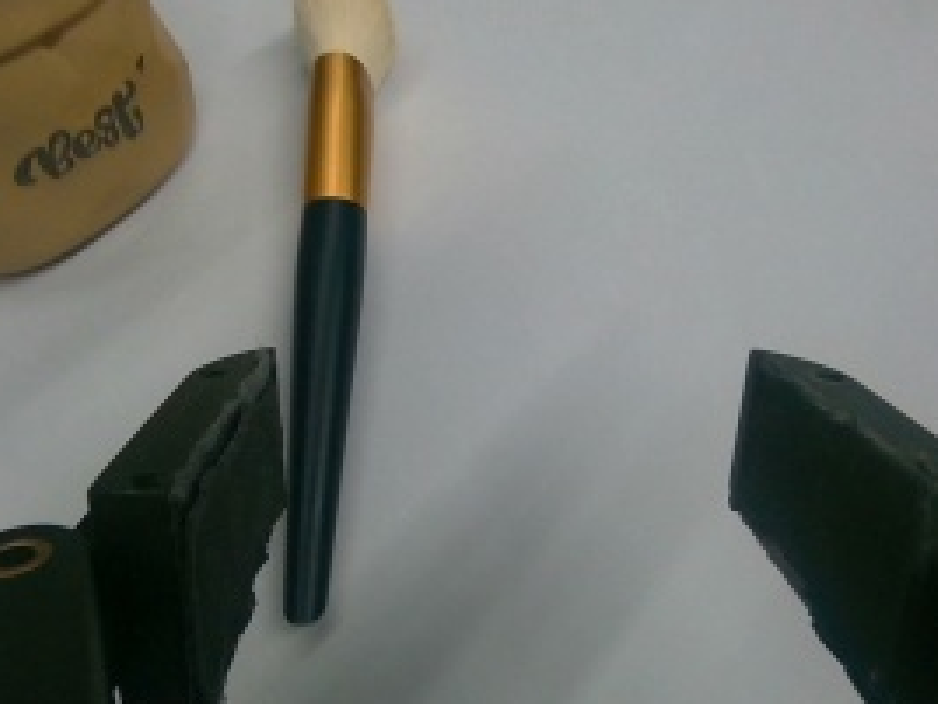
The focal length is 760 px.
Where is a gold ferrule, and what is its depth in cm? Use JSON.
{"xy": [337, 162], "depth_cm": 19.4}
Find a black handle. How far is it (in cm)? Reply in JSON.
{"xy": [334, 229], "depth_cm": 18.6}
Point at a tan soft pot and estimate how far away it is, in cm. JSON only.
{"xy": [5, 110], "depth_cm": 15.3}
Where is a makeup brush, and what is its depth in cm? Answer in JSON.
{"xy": [344, 19], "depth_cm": 21.2}
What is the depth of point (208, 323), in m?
0.19
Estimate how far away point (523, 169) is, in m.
0.22
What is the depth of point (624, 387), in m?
0.19
